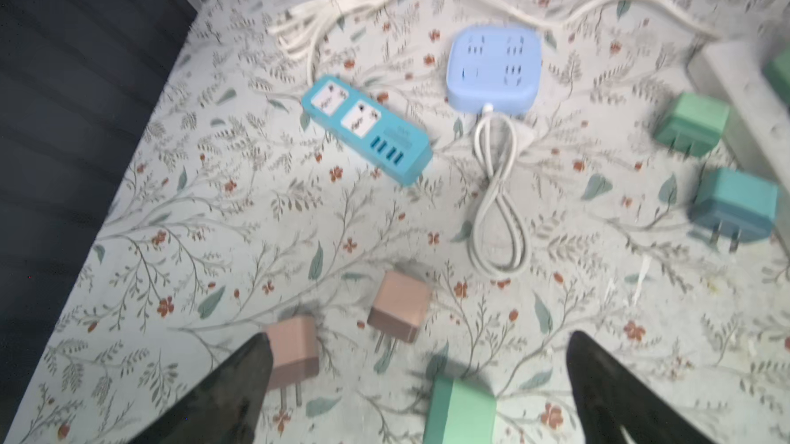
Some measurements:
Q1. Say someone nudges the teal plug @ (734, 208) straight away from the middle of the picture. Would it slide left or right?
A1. Right.

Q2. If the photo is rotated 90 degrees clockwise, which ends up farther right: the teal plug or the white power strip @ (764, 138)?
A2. The white power strip.

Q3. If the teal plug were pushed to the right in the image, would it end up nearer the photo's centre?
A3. No.

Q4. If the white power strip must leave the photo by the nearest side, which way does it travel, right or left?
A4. Right.

